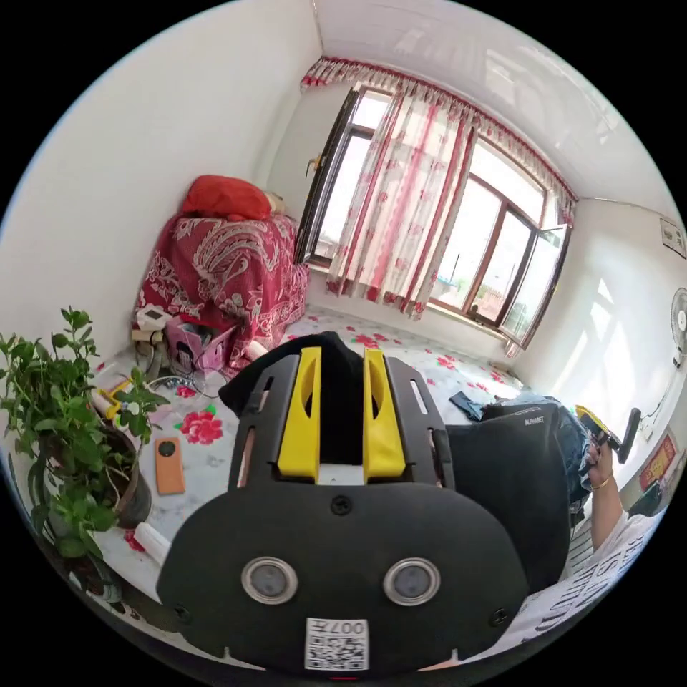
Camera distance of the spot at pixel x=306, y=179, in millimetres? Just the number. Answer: 1470
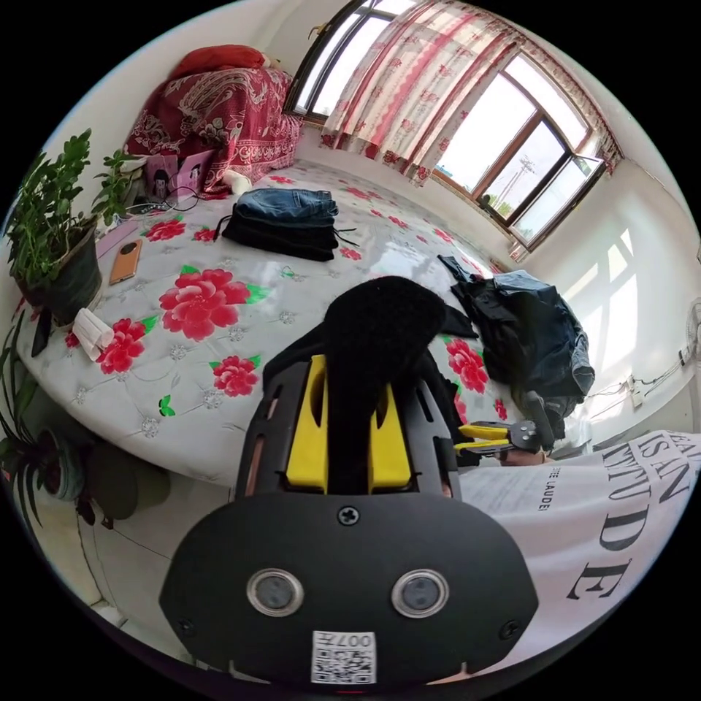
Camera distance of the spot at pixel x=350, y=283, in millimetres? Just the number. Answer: 706
